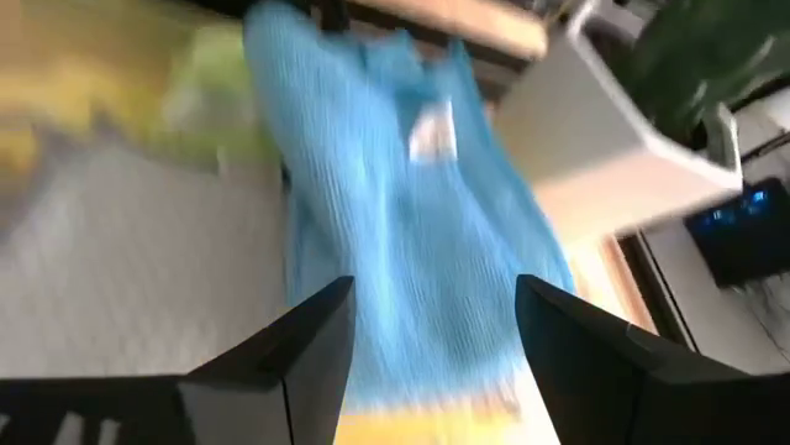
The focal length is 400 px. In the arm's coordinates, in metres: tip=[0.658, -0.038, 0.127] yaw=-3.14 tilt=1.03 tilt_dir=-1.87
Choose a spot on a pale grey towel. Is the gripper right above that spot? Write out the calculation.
Pale grey towel: pixel (135, 260)
Spot straight below the gripper: (391, 327)
Error right in the image ≈ -0.080 m
Error up in the image ≈ 0.013 m
Image right, in the arm's axes = (cos(yaw), sin(yaw)) = (cos(-3.14), sin(-3.14)) = (-1.000, -0.002)
Image up, in the arm's axes = (-sin(yaw), cos(yaw)) = (0.002, -1.000)
Move = error right · image right + error up · image up = -0.080 · (-1.000, -0.002) + 0.013 · (0.002, -1.000) = (0.080, -0.013) m
Target = tip + move = (0.658, -0.038) + (0.080, -0.013) = (0.738, -0.051) m
Distance to move = √(0.080² + (-0.013)²) = 0.081 m
Lined up (within 0.02 m)? 0.081 ≥ 0.02, so no
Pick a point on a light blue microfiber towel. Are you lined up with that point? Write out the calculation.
Light blue microfiber towel: pixel (407, 210)
Spot straight below the gripper: (391, 327)
Error right in the image ≈ 0.003 m
Error up in the image ≈ 0.045 m
Image right, in the arm's axes = (cos(yaw), sin(yaw)) = (cos(-3.14), sin(-3.14)) = (-1.000, -0.002)
Image up, in the arm's axes = (-sin(yaw), cos(yaw)) = (0.002, -1.000)
Move = error right · image right + error up · image up = 0.003 · (-1.000, -0.002) + 0.045 · (0.002, -1.000) = (-0.003, -0.045) m
Target = tip + move = (0.658, -0.038) + (-0.003, -0.045) = (0.655, -0.083) m
Distance to move = √((-0.003)² + (-0.045)²) = 0.045 m
Lined up (within 0.02 m)? 0.045 ≥ 0.02, so no
